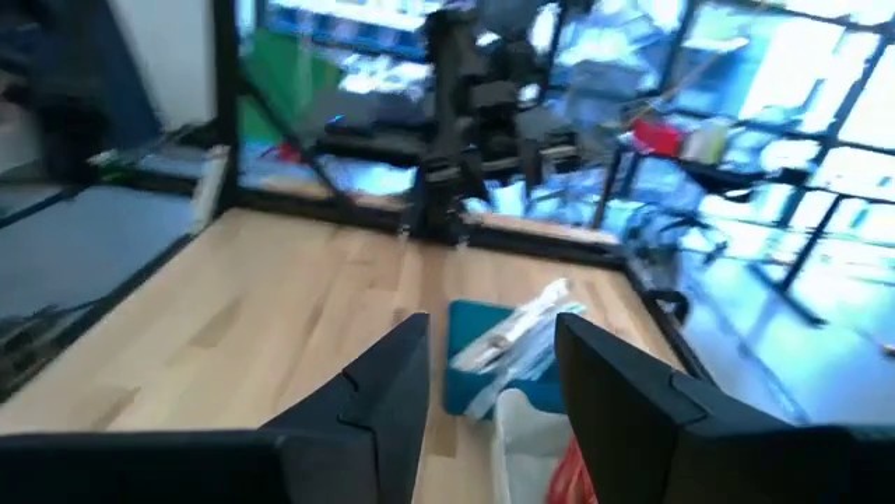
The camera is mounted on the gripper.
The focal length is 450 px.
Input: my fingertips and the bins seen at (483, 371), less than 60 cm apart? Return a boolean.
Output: true
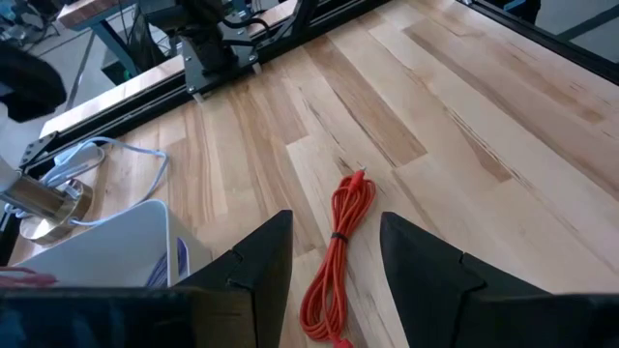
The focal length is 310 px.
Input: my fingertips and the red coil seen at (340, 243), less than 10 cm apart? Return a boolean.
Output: false
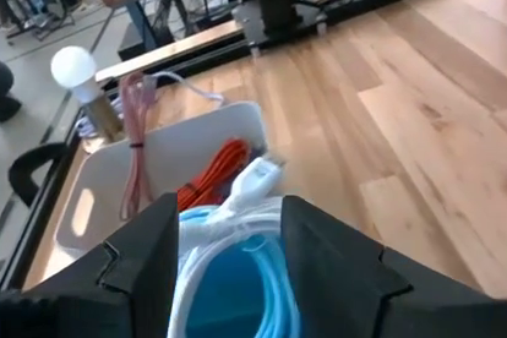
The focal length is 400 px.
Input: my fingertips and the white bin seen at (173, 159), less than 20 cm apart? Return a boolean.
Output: false
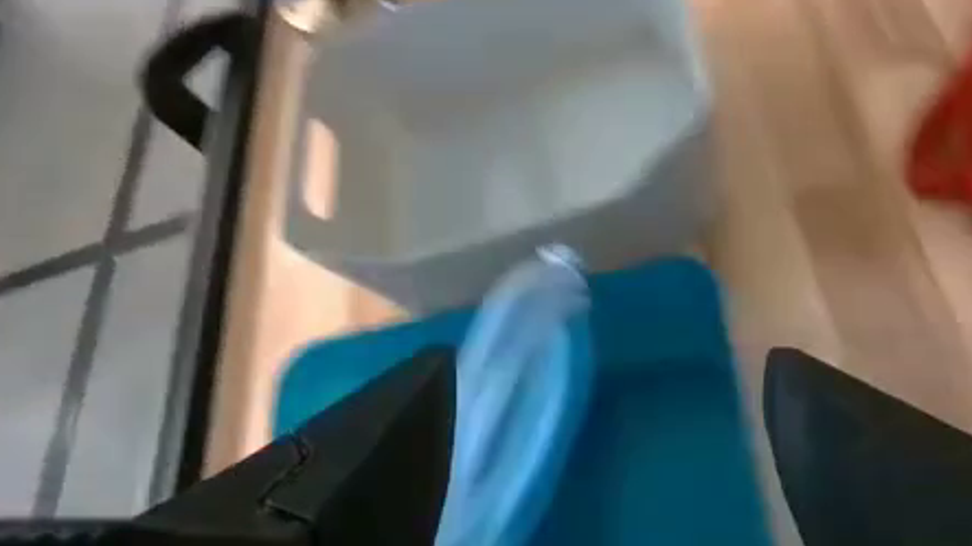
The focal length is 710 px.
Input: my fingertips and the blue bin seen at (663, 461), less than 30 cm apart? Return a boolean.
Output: true
